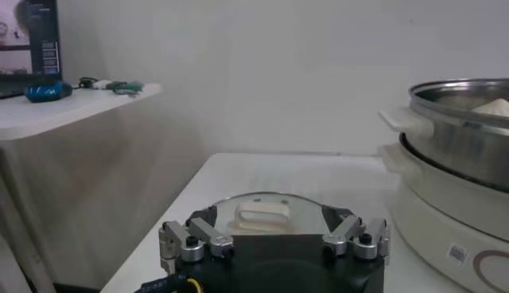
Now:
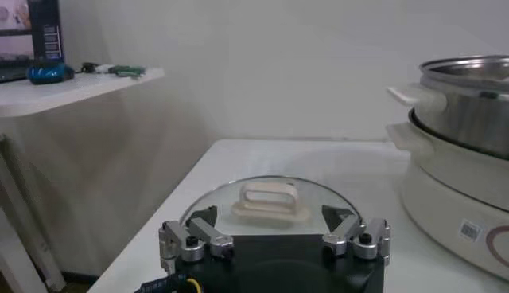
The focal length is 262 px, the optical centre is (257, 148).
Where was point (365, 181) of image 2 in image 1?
[358, 197]
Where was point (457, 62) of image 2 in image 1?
[446, 84]
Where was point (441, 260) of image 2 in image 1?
[431, 281]
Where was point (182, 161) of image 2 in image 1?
[178, 173]
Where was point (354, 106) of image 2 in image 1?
[348, 121]
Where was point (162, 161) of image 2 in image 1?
[158, 173]
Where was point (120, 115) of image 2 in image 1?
[117, 128]
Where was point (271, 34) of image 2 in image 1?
[267, 51]
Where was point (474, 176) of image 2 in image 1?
[461, 201]
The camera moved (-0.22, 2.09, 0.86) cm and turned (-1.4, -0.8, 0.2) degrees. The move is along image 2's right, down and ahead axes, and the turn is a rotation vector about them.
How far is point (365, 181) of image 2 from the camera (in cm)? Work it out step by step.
Same point in image 1: (358, 197)
Lens distortion: small
Corrected for the turn = (358, 197) rotated by (1.4, 0.8, -0.2) degrees = (362, 190)
Disparity in y = 190 − 181 = 9 px, too small to triangulate
Depth ≈ 50.4 cm
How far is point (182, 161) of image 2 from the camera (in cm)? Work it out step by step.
Same point in image 1: (178, 173)
Lens distortion: small
Corrected for the turn = (178, 173) rotated by (1.4, 0.8, -0.2) degrees = (182, 167)
Disparity in y = 167 − 161 = 6 px, too small to triangulate
Depth ≈ 81.7 cm
